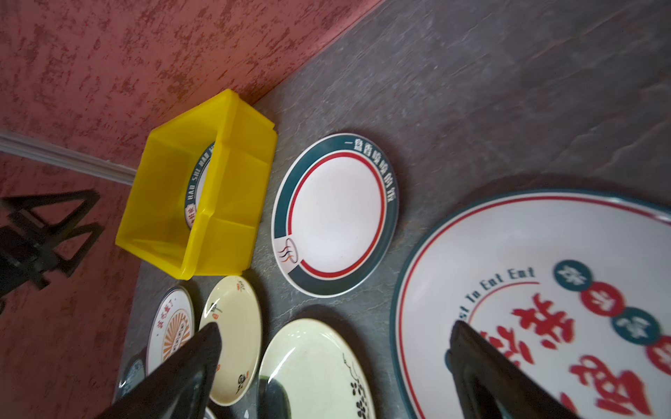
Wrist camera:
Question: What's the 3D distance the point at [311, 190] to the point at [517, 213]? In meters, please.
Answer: 0.217 metres

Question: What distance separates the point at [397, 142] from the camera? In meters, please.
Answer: 0.262 metres

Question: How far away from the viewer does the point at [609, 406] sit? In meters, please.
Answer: 0.133 metres

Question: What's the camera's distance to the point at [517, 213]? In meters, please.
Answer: 0.169 metres

